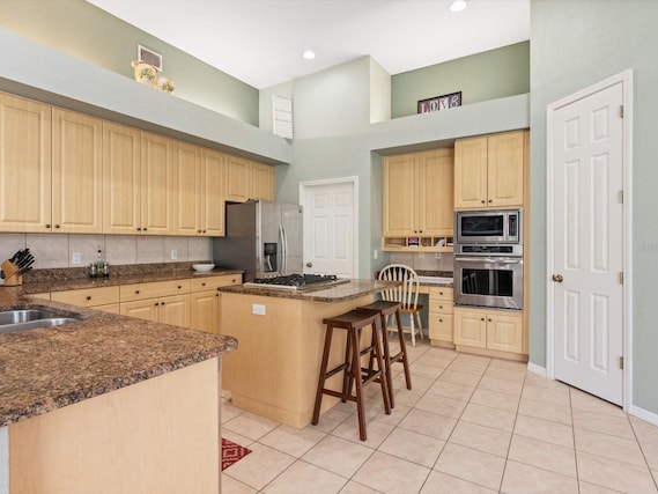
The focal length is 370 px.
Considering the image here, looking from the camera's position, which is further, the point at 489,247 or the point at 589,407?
the point at 489,247

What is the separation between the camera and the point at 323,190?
5.23m

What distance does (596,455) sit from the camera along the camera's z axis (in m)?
2.25

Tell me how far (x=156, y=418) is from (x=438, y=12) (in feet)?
14.8

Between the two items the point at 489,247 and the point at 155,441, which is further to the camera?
the point at 489,247

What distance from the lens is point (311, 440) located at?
2365mm

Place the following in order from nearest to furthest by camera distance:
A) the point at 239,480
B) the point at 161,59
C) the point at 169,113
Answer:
1. the point at 239,480
2. the point at 169,113
3. the point at 161,59

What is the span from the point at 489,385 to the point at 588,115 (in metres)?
2.44

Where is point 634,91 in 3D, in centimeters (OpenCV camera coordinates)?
(222, -113, 277)

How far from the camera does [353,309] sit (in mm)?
2973

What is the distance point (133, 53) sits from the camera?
13.4 feet

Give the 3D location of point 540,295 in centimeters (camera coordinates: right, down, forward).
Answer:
(203, 47, 362)

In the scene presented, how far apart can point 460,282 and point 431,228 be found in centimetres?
83

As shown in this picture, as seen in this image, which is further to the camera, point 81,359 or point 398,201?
point 398,201

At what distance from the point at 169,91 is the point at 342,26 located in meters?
2.08

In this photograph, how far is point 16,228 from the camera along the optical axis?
285 cm

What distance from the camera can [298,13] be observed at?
391cm

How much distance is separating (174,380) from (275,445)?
1.46 metres

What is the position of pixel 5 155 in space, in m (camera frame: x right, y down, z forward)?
(-2.53, -0.71, 2.77)

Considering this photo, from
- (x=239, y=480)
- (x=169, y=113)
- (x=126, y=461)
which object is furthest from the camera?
(x=169, y=113)

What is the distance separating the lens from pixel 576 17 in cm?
322

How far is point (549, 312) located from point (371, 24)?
3563mm

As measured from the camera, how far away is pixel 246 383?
275 centimetres
